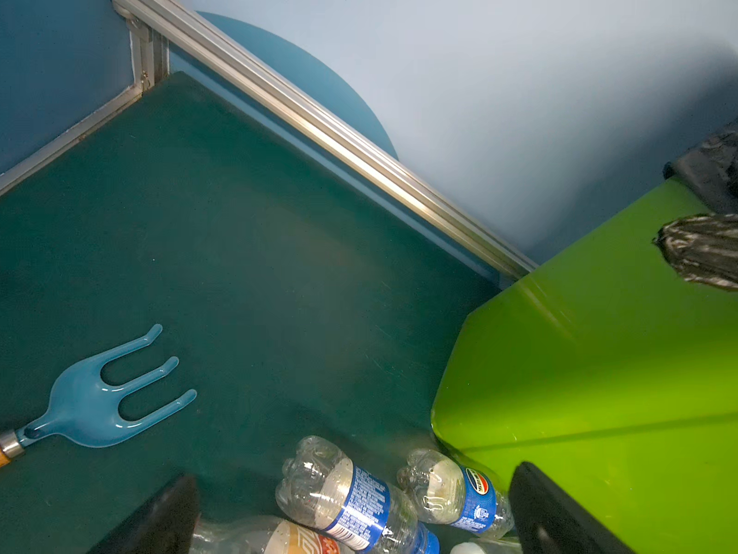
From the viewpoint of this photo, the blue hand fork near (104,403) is 22.5 cm away.
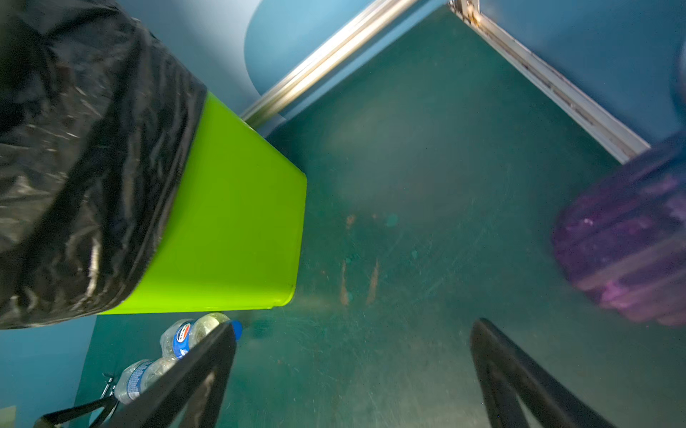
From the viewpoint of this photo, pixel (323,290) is 35.9 cm away.
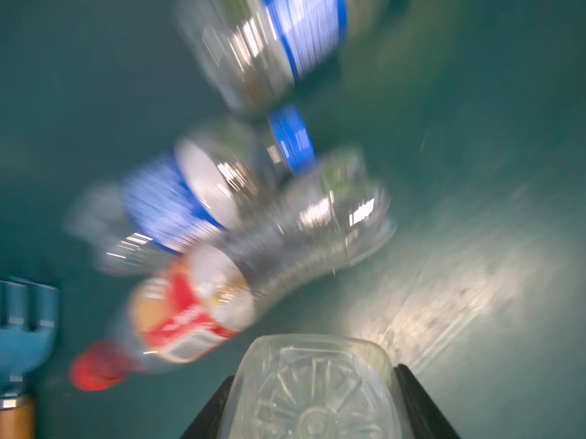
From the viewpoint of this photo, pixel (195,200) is 14.7 cm away.
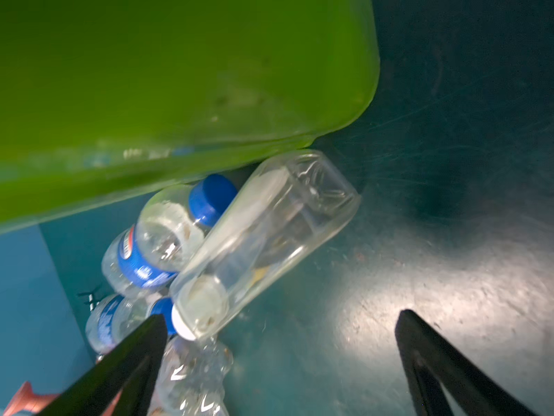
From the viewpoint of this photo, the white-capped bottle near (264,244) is 11.5 cm away.
